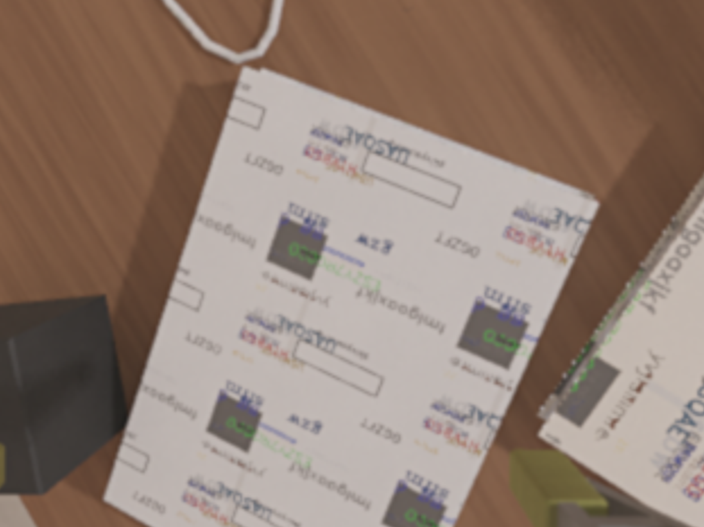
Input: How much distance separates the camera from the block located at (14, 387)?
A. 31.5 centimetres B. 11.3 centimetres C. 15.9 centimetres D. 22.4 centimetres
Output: D
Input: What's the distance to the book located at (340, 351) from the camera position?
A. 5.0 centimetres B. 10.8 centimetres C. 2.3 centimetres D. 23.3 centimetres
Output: D
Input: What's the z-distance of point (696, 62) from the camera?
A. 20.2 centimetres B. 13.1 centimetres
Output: A
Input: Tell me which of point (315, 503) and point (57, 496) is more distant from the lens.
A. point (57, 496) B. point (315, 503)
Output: A
